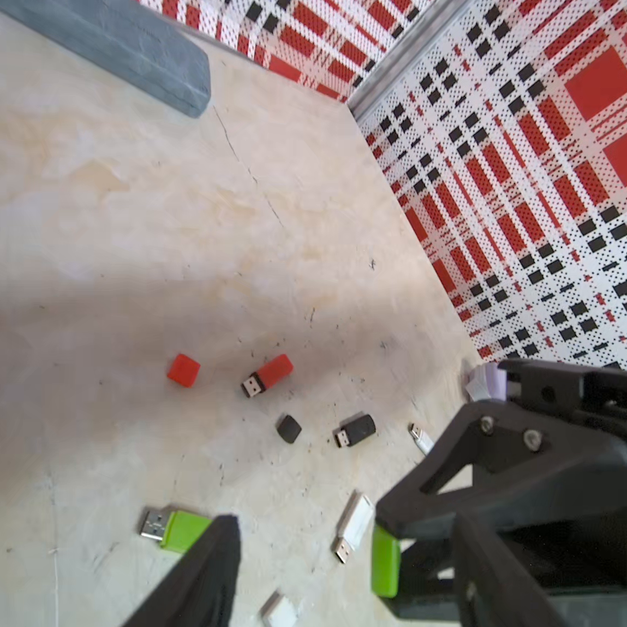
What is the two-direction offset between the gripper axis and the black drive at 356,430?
1.2 cm to the right, then 15.3 cm down

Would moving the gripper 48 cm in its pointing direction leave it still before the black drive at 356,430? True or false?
False

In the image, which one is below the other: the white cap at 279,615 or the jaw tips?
The white cap at 279,615

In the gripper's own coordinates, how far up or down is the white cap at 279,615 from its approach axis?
16.9 cm down

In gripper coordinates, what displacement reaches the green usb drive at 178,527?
9.5 cm to the left, then 10.5 cm down, then 7.6 cm forward

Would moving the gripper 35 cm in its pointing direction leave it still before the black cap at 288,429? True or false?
False

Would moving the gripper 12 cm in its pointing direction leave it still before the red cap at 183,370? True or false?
True

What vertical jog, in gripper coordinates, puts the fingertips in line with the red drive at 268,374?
8.2 cm down

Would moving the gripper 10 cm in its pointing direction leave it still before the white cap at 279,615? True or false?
False

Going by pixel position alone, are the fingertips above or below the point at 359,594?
Above

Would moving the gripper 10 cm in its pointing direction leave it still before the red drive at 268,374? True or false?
True

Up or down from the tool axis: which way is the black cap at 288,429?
Down

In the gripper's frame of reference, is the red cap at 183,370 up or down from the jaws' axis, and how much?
5.3 cm down

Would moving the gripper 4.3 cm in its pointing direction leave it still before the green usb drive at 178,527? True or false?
True

